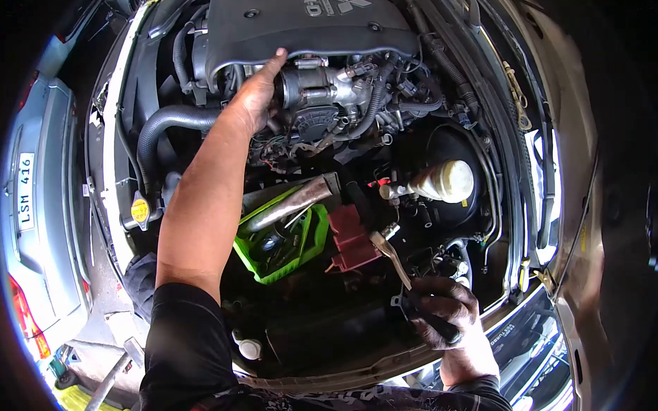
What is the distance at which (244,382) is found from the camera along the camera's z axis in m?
0.310

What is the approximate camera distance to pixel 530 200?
30.2 cm

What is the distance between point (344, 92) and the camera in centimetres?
33.4

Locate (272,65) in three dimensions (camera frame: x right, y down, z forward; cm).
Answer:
(-8.1, -20.4, 25.7)

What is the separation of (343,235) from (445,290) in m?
0.175

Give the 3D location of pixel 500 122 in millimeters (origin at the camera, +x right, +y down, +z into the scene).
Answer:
(324, -163, 292)

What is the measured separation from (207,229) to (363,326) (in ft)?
0.964

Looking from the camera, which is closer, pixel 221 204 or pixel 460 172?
pixel 221 204

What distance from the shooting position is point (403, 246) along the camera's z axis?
0.571 metres

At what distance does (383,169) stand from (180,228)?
0.525m

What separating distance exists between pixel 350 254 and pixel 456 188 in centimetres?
21.9

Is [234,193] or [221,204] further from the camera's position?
[234,193]

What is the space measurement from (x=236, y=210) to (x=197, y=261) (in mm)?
91

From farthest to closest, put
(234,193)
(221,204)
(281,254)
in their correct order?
(281,254) → (234,193) → (221,204)

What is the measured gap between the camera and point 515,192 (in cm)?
30.7

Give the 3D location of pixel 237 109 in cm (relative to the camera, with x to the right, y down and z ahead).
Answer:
(-12.6, -13.3, 25.9)

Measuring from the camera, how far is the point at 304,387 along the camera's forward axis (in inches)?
11.58

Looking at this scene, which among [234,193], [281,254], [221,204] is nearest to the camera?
[221,204]

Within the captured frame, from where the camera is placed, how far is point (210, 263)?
0.723 feet

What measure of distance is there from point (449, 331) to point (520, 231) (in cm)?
31.7

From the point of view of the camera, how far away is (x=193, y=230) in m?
0.202

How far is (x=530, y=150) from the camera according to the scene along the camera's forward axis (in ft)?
0.934
